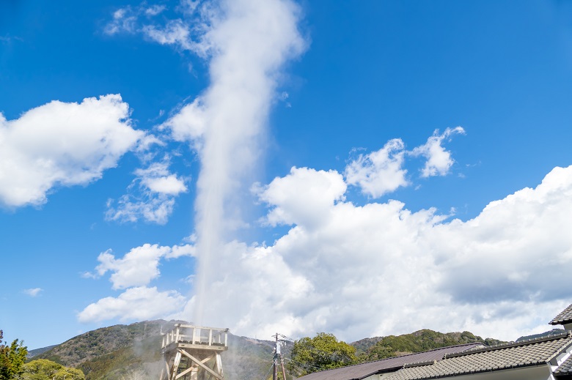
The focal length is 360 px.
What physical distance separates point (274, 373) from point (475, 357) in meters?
17.2

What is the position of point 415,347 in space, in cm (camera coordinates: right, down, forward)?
(2704, 3294, 7588)

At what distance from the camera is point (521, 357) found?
1791 centimetres

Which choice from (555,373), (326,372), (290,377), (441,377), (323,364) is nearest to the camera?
(555,373)

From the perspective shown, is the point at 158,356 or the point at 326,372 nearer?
the point at 326,372

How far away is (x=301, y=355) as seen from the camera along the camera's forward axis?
47812 mm

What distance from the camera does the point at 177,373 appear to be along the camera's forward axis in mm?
22625

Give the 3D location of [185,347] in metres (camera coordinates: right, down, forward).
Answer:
(-6.11, 9.56, 22.02)

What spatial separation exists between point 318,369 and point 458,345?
966 inches

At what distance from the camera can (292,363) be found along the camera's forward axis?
163ft

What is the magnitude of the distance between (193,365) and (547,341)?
66.5 feet

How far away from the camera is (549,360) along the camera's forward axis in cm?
1627

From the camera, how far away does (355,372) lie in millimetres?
28688

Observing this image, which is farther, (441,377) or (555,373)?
(441,377)

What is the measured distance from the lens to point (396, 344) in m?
75.0

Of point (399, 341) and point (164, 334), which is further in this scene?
point (399, 341)

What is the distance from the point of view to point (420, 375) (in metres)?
21.7

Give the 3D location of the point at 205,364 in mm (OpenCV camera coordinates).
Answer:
(-5416, 11822, 24500)

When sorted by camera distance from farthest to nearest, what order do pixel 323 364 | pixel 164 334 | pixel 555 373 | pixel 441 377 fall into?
pixel 323 364
pixel 164 334
pixel 441 377
pixel 555 373

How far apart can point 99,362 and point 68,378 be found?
4249 cm

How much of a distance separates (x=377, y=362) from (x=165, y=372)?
16604 mm

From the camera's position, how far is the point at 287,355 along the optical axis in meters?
64.4

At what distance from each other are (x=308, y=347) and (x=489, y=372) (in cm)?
3329
